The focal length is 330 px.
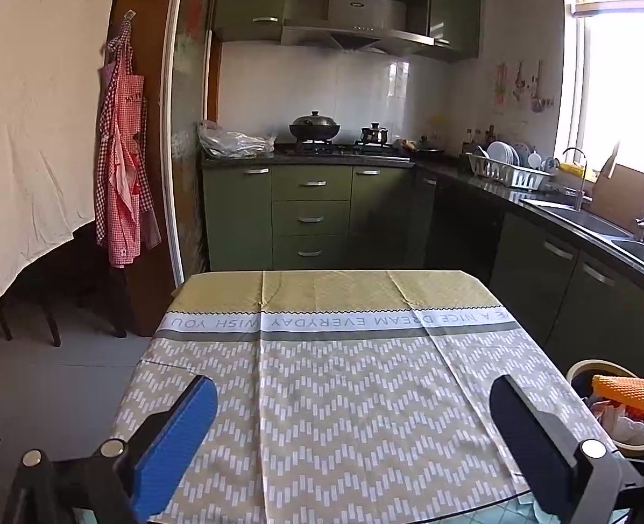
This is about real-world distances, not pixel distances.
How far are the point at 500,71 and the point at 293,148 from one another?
4.921ft

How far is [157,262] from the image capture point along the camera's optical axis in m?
1.38

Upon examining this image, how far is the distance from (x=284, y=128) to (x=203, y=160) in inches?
29.53

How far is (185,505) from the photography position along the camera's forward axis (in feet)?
0.71

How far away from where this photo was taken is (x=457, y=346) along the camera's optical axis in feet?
1.44

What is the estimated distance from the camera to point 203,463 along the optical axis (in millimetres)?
264

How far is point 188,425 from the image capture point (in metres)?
0.09

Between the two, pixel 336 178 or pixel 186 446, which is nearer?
pixel 186 446

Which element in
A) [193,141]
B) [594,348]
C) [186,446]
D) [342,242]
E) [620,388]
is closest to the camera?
[186,446]

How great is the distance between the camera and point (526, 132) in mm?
1581

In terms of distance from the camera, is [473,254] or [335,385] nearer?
[335,385]

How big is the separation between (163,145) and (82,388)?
3.715ft

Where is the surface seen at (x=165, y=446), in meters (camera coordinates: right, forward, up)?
(-0.045, 0.074, -0.050)

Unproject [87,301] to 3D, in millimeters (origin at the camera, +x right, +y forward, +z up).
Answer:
(-1605, 1825, -226)

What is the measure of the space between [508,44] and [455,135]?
838 mm

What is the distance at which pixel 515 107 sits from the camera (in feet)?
5.38

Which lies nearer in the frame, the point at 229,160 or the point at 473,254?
the point at 473,254

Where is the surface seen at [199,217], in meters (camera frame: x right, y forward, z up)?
(-0.721, 1.851, 0.266)

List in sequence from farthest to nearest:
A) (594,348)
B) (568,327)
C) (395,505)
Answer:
(568,327), (594,348), (395,505)

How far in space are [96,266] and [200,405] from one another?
1.57 m

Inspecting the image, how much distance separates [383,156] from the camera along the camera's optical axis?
192.7 centimetres

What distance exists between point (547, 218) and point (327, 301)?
84.5 centimetres

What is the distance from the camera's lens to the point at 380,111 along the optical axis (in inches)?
89.89
